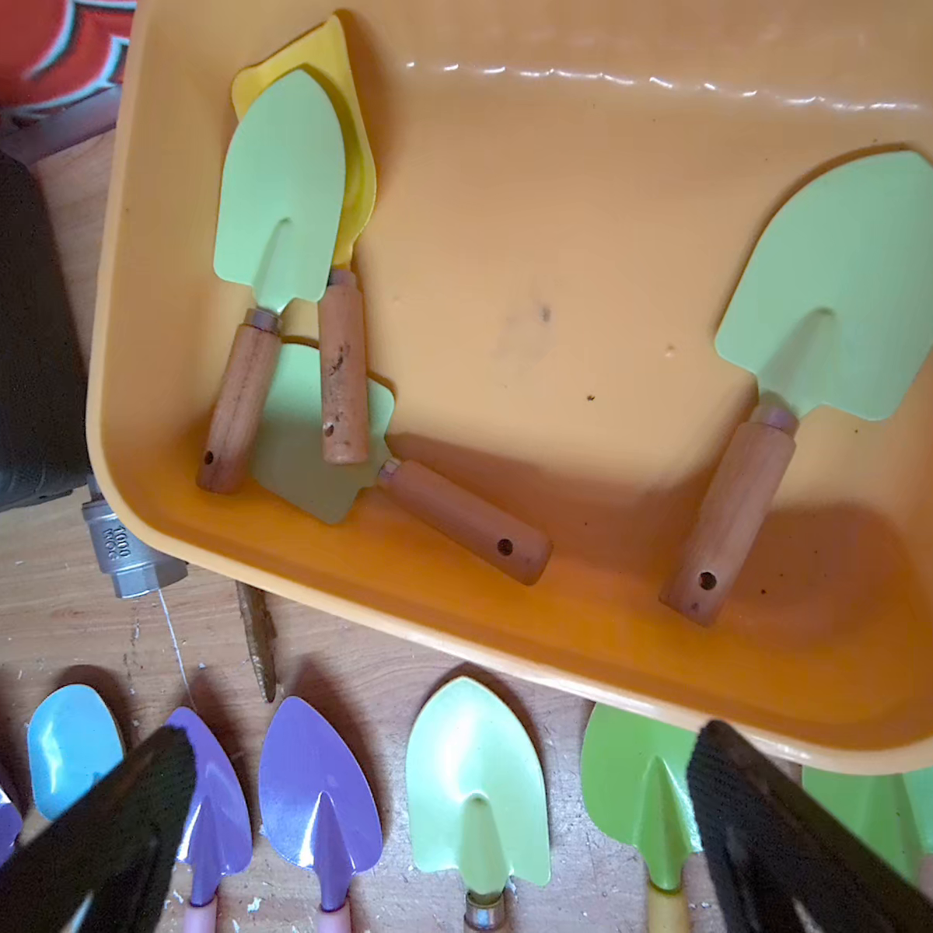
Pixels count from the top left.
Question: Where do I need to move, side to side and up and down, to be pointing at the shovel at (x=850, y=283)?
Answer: 16.6 cm right, 5.1 cm up

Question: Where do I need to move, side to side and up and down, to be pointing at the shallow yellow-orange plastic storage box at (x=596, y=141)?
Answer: 6.7 cm right, 10.1 cm up

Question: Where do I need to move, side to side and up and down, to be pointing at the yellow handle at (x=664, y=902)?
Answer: 9.9 cm right, 18.7 cm down

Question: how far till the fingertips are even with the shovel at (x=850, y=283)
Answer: 16.0 cm

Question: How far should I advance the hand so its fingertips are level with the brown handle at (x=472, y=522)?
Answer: 13.5 cm

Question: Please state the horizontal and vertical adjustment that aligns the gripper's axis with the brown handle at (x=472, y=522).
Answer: 1.1 cm right, 4.2 cm down

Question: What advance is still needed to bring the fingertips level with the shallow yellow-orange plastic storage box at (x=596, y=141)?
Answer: 20.9 cm

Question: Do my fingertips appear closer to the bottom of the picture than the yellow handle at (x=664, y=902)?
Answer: no

